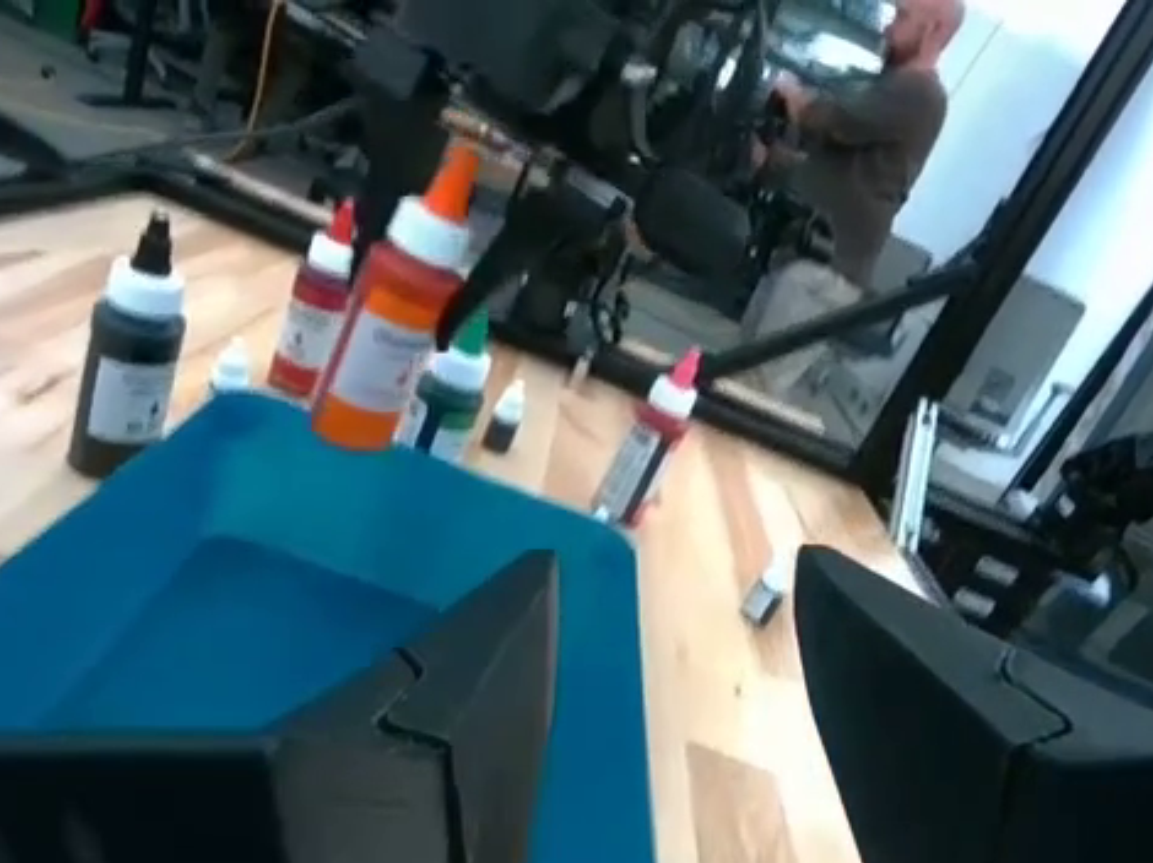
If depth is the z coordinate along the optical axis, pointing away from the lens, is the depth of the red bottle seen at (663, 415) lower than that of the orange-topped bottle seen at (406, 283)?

no

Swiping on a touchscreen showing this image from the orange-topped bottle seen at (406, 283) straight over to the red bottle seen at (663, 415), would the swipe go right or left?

right

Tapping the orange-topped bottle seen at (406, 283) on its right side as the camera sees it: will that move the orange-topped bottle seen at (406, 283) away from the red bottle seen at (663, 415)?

yes

